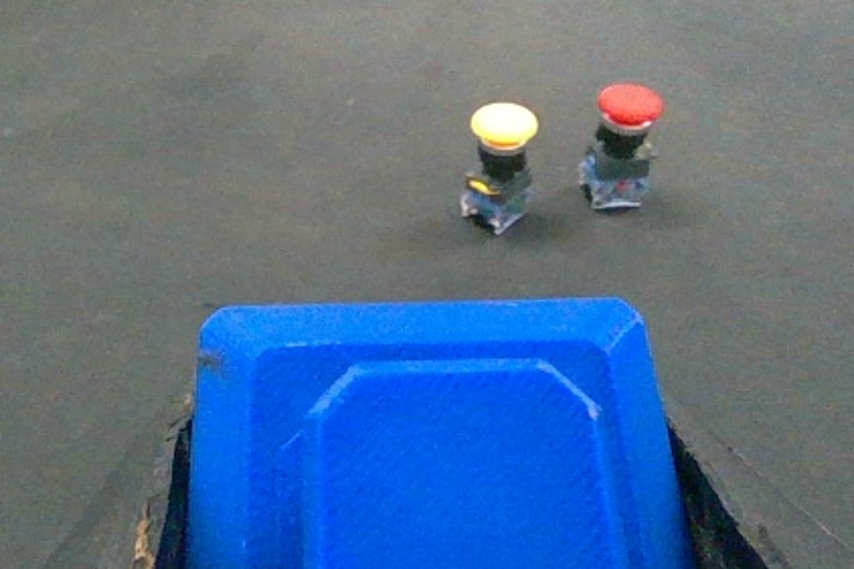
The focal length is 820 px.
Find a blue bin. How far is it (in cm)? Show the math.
Location: (436, 497)
Opposite edges: (191, 490), (676, 490)
Span in pixels = 676 - 191 = 485 px
Real span ≈ 4.7 cm
Distance from the camera = focal length * real span / span in pixels = 820 * 4.7 / 485 = 7.9 cm
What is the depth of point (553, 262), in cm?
51.6
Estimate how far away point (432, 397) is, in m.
0.078
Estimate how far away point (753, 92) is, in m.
0.670
